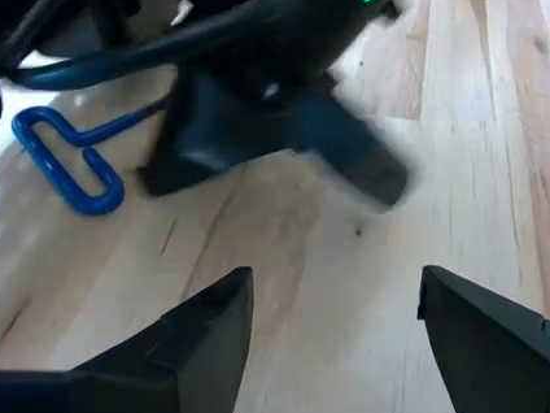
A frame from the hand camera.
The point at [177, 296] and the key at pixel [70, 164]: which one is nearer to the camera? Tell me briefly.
The point at [177, 296], it seems.

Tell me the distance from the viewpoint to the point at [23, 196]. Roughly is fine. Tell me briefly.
Estimated at 22 centimeters.

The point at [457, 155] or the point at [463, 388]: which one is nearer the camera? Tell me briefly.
The point at [463, 388].

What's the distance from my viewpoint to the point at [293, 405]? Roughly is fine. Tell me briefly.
The point at [293, 405] sits about 15 centimeters away.

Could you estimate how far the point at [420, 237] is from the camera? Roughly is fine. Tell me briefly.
The camera is 19 centimeters from the point at [420, 237].

